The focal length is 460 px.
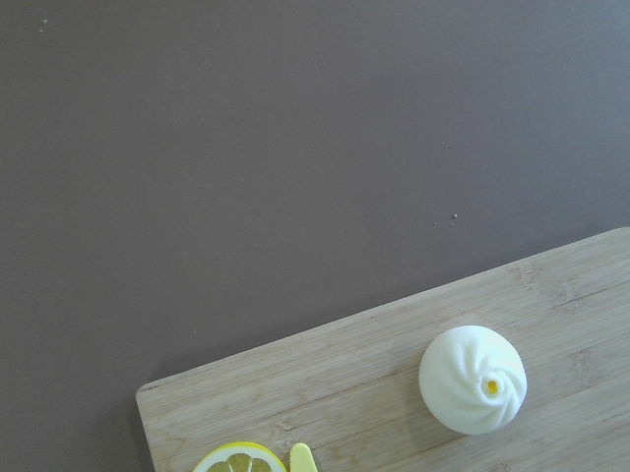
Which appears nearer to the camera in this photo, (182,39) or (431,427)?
(431,427)

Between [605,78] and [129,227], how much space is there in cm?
35.7

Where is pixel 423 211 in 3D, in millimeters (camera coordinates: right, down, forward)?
(73, -18, 309)

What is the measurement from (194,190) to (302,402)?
147 mm

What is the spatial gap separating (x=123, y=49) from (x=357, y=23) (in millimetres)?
161

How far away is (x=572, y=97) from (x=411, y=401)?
24.8 cm

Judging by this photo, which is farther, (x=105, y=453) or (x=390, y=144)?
(x=390, y=144)

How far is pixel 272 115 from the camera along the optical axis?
30.7 centimetres

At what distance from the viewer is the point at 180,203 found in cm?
29.1

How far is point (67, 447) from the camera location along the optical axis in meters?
0.262

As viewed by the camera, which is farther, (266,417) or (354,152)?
(354,152)

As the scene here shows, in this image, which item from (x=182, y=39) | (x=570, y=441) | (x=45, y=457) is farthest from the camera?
(x=182, y=39)

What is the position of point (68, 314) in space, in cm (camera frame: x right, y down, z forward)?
(-14.8, 4.5, 27.4)

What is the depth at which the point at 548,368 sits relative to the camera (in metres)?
0.287

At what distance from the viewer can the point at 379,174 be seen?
1.016ft

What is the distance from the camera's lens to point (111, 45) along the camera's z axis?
0.991ft

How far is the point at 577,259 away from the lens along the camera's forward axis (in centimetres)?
30.0

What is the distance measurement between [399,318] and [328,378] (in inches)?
2.21

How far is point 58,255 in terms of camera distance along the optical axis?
0.278 meters

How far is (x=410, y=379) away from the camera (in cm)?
27.5

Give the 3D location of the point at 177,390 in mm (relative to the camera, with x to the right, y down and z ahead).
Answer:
(-78, 86, 259)

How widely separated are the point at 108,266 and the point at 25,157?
3.43 inches

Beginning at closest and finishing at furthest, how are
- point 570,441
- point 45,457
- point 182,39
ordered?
1. point 45,457
2. point 570,441
3. point 182,39
